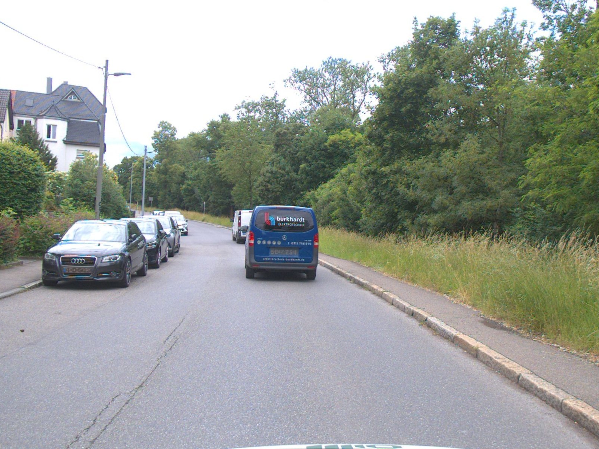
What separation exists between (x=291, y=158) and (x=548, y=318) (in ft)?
182

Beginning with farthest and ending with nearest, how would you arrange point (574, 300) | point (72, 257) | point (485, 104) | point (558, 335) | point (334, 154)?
point (334, 154), point (485, 104), point (72, 257), point (558, 335), point (574, 300)

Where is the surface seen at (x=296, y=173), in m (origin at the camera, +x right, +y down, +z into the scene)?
(-0.29, -5.09, 63.04)

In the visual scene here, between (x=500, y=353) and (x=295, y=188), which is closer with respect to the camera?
(x=500, y=353)

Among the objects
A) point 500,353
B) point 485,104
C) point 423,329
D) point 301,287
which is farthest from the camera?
point 485,104

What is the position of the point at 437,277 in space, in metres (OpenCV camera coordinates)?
(3.23, 1.18, 13.97)

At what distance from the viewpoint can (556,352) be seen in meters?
7.06

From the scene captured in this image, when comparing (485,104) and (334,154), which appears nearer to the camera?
(485,104)

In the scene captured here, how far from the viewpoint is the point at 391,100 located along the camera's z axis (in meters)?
28.3

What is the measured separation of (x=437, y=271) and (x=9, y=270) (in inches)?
411

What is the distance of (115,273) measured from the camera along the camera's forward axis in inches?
517

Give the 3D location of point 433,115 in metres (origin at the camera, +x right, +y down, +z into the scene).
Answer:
(5.88, -4.55, 26.30)

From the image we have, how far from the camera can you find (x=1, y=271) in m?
14.8

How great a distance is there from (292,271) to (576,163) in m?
8.82

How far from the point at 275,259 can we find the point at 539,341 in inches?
315

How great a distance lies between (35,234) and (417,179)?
611 inches

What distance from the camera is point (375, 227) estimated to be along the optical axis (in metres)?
30.1

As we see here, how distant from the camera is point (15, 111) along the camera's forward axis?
7823cm

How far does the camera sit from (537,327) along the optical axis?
8485mm

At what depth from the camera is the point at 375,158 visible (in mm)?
28940

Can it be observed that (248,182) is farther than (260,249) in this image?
Yes

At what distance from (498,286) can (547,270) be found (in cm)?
150

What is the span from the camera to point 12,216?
52.4 ft
